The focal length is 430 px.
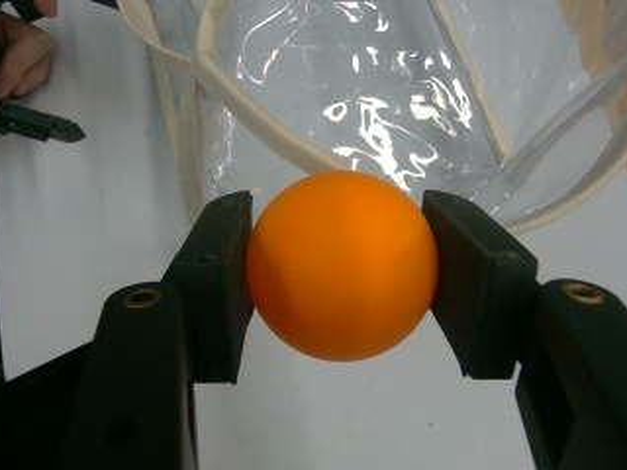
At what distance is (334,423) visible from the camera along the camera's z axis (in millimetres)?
298

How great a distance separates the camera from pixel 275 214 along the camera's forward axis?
0.094m

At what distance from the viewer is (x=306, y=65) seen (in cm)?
35.3

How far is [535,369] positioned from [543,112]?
32.8 centimetres

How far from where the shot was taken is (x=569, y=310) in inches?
2.67

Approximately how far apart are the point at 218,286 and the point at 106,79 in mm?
346

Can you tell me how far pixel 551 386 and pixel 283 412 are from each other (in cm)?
25.9

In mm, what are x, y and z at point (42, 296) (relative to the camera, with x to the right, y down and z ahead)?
(-204, 46, 315)

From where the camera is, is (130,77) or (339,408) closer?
(339,408)

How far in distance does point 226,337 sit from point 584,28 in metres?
0.417

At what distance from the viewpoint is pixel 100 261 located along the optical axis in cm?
32.0

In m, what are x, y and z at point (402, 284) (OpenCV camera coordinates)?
(0.018, 0.010, 0.087)

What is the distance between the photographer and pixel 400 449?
0.295m

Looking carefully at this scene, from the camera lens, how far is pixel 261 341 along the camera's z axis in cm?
30.9

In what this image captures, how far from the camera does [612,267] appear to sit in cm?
31.9

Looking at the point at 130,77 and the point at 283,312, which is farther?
the point at 130,77

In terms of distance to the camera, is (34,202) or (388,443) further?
(34,202)

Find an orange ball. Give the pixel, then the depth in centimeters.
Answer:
(341,265), 8.5 centimeters
